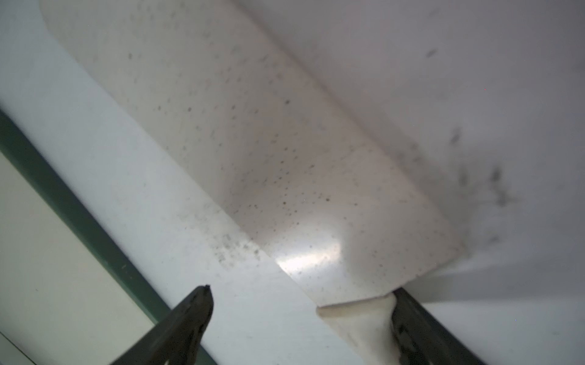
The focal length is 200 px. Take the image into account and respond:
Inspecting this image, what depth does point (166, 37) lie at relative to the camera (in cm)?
7.2

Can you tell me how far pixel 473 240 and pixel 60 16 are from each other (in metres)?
0.173

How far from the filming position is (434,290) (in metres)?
0.083

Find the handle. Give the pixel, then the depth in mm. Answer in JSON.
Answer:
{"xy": [360, 325], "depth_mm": 86}

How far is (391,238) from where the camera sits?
0.252 feet

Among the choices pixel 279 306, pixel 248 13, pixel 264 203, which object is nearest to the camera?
pixel 248 13

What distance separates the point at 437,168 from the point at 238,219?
7.9 cm

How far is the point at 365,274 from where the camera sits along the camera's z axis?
86 mm

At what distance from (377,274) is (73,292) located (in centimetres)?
25.4

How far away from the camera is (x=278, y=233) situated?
90 millimetres

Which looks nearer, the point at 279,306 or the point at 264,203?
the point at 264,203

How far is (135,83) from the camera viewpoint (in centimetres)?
8.2

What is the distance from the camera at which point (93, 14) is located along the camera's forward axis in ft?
0.248

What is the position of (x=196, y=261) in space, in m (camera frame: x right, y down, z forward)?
(-0.055, 0.042, 0.117)

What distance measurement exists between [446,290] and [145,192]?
144mm

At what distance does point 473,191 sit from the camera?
6.5 centimetres

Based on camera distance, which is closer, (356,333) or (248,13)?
(248,13)

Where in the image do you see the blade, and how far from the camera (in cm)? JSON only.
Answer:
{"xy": [253, 142], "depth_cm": 7.8}

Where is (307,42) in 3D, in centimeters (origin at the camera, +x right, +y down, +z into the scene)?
(0.5, -3.8, 6.0)
